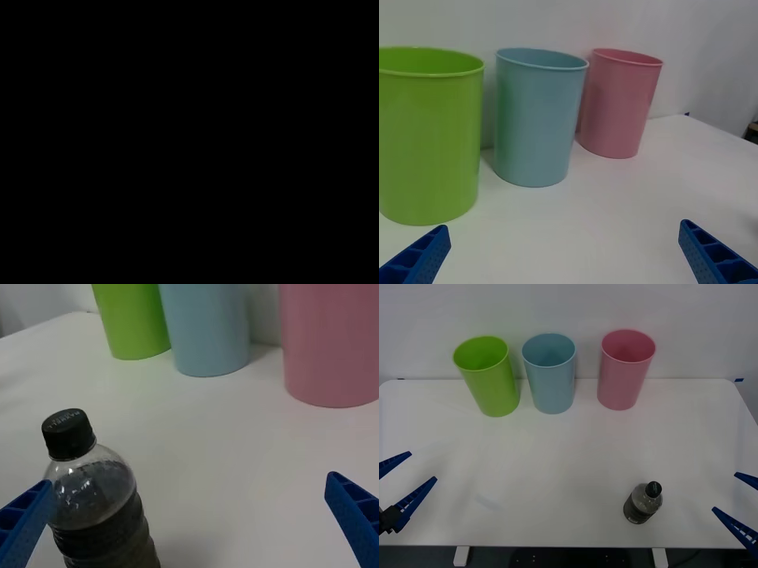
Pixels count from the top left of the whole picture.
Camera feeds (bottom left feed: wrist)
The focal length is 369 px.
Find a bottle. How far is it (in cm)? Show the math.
Location: (98, 530)
Edges: (52, 530), (142, 503)
Span in the image = √((142 − 52)² + (530 − 503)²) = 94 px
Actual span ≈ 6.6 cm
Distance from the camera = focal length × actual span / span in the image = 369 × 6.6 / 94 = 25.9 cm
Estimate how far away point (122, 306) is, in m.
0.737
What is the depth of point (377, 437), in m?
0.452
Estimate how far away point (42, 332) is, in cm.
108.0
